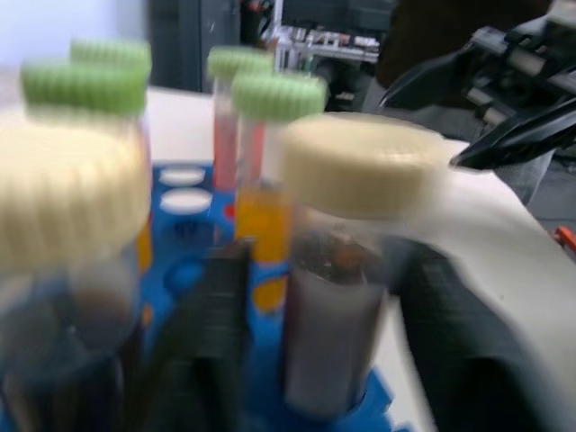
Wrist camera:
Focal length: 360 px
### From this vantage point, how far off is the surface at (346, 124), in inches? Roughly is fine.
Roughly 3 inches.

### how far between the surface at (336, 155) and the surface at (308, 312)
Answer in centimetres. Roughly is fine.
Just about 4 centimetres.

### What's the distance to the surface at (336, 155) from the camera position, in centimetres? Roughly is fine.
I'd say 7 centimetres.

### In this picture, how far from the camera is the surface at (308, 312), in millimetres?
Estimated at 90 millimetres.

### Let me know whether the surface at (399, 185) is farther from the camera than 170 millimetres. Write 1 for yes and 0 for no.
0

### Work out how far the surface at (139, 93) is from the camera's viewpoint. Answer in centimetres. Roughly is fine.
I'd estimate 12 centimetres.

